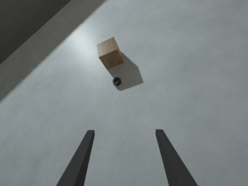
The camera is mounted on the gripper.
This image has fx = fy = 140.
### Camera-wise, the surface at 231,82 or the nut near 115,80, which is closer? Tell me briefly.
The surface at 231,82, it seems.

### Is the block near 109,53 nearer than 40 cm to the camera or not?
yes

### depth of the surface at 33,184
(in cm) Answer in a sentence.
The camera is 19.4 cm from the surface at 33,184.

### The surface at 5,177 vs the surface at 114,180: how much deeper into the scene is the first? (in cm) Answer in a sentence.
Depth difference is 5.0 cm.

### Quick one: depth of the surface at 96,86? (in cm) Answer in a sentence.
I'd say 24.6 cm.

